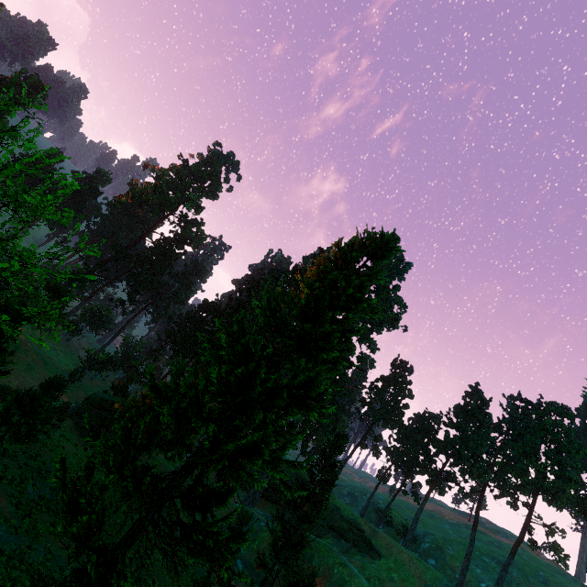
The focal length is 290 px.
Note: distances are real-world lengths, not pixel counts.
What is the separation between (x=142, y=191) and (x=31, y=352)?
123 feet

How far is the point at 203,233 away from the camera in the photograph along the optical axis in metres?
67.6

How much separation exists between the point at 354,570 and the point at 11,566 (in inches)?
1262

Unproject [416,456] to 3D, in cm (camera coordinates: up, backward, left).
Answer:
(-2999, -5406, -2272)

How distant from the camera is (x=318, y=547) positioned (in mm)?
33344

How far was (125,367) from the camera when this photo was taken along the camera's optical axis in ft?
198

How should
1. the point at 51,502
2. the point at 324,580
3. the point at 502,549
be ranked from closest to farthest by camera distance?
1. the point at 51,502
2. the point at 324,580
3. the point at 502,549

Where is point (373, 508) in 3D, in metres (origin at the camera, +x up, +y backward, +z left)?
(-43.24, -59.00, -16.13)

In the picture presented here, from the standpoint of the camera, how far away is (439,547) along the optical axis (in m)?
55.8

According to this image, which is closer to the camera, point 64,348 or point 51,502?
point 51,502

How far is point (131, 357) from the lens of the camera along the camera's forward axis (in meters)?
57.4

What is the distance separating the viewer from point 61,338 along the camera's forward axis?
55.2 meters

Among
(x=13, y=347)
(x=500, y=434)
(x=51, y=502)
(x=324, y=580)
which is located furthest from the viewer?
(x=500, y=434)

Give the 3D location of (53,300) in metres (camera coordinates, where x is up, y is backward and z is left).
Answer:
(-0.90, -38.59, 31.54)

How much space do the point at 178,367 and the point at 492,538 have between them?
94.0 meters

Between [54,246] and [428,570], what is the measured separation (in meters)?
57.1

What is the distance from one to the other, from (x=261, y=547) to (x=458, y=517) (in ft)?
227

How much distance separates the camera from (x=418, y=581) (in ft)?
127

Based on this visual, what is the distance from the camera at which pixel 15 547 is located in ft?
49.6

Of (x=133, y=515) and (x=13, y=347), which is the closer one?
(x=133, y=515)

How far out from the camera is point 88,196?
215 feet

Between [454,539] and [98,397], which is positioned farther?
[454,539]

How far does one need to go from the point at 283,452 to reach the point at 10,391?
92.6ft
